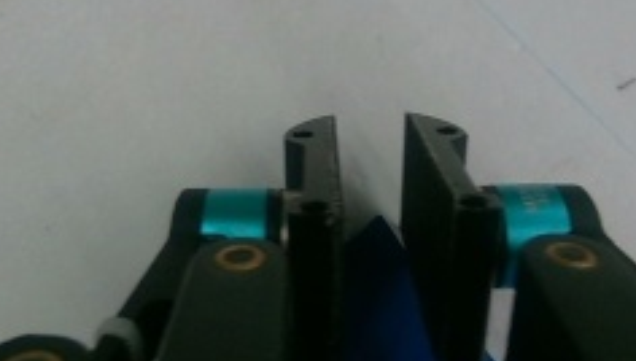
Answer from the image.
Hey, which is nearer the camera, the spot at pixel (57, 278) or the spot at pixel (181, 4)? The spot at pixel (57, 278).
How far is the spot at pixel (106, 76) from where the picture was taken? Approx. 122mm.
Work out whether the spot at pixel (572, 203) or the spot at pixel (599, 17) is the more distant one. The spot at pixel (599, 17).
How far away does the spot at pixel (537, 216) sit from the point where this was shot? Approx. 81mm.
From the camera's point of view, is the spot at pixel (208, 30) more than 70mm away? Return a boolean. True
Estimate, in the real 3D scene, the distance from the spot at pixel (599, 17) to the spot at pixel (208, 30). Approx. 89mm.
